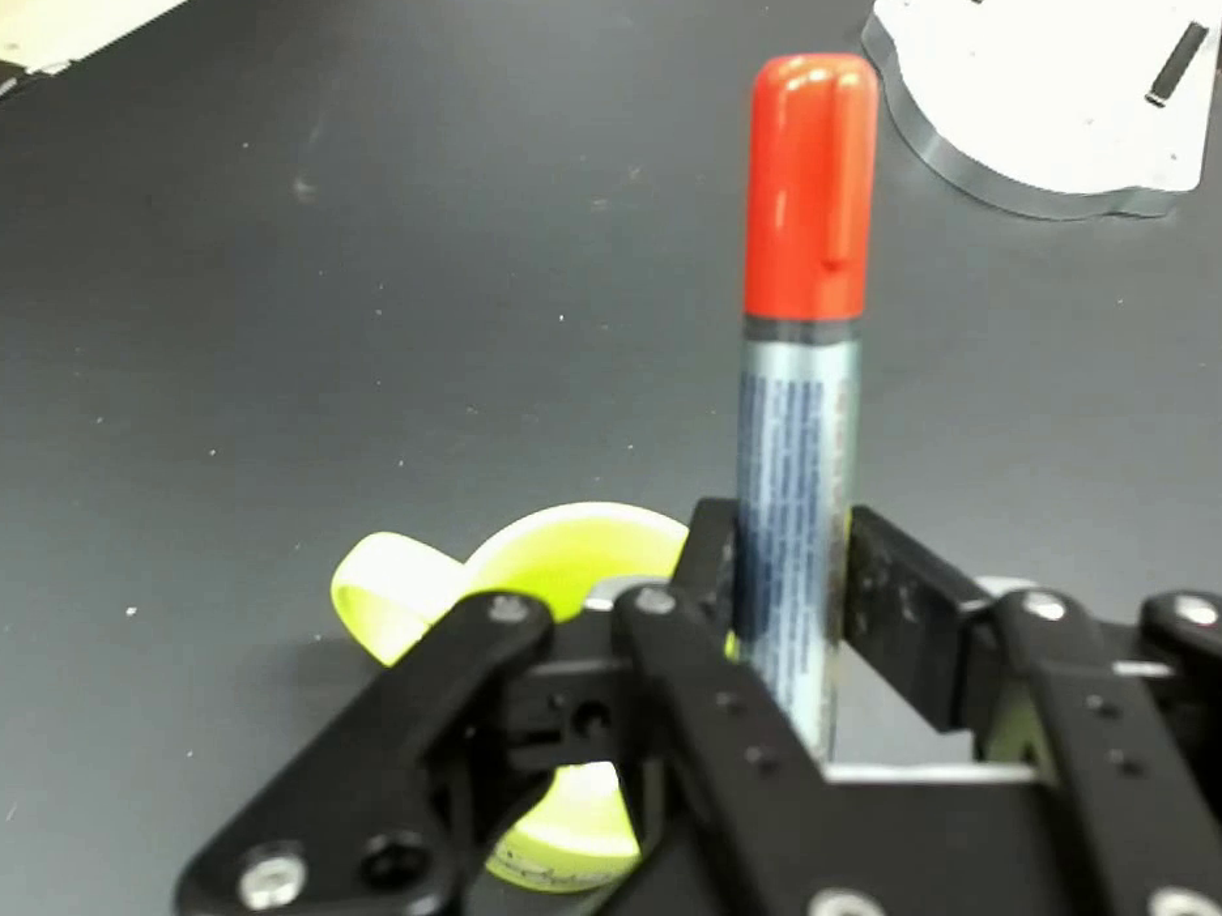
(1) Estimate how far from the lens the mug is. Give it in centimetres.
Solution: 25.4 cm.
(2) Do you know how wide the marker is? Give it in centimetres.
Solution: 1.8 cm.
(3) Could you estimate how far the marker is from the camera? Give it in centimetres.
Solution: 13.6 cm.
